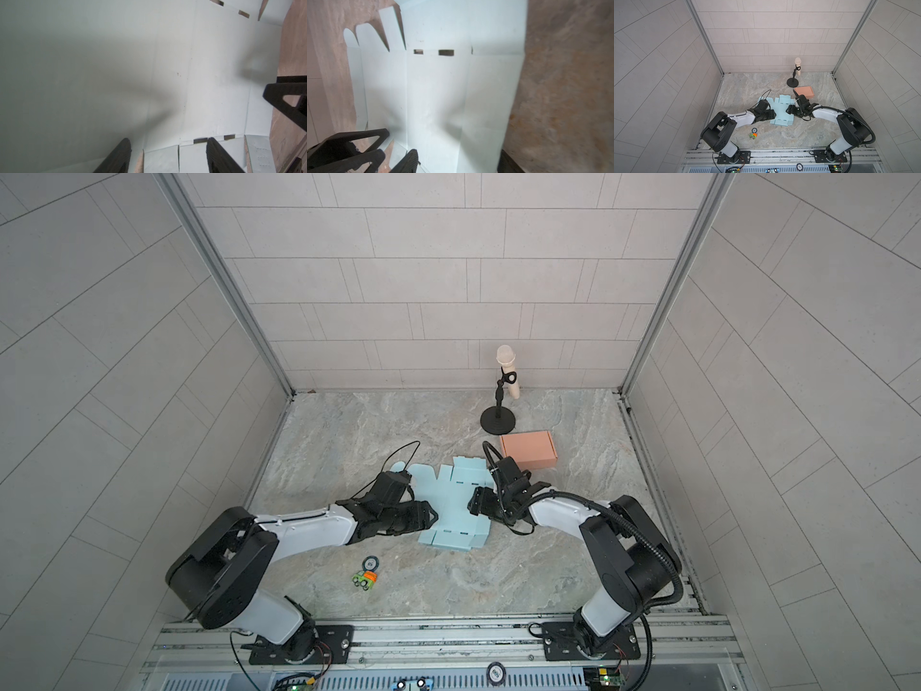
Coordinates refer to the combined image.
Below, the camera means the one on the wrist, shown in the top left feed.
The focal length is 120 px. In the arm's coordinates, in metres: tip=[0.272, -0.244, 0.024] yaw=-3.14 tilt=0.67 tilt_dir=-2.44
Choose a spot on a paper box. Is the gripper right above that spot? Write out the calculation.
Paper box: at (207, 71)
Going straight down, the gripper lands at: (157, 134)
Offset right in the image ≈ 0.059 m
Offset up in the image ≈ 0.051 m
Image right, in the arm's axes = (cos(yaw), sin(yaw)) = (cos(-3.14), sin(-3.14)) = (-1.000, -0.002)
Image up, in the arm's axes = (-sin(yaw), cos(yaw)) = (0.002, -1.000)
Move = offset right × image right + offset up × image up = 0.059 × (-1.000, -0.002) + 0.051 × (0.002, -1.000) = (-0.059, -0.051) m
New position = tip + move = (0.272, -0.244) + (-0.059, -0.051) = (0.213, -0.295) m
Distance to move = √((-0.059)² + (-0.051)²) = 0.078 m
Lined up (within 0.02 m)? 0.078 ≥ 0.02, so no
